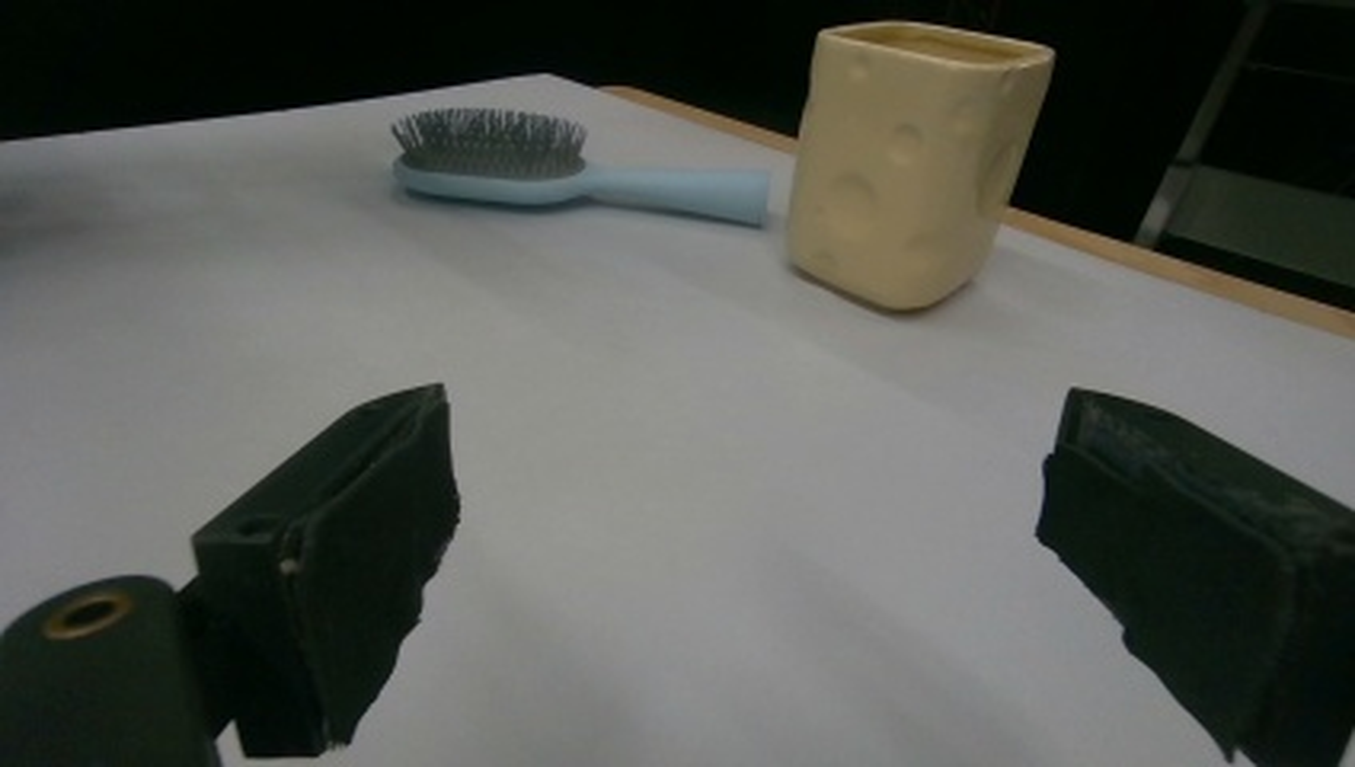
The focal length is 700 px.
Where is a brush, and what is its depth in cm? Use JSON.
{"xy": [490, 154], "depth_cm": 39.6}
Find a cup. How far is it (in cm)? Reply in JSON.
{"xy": [925, 103], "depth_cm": 26.9}
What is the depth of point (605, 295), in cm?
32.4
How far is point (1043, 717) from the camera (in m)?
0.167
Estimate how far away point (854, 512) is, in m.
0.219
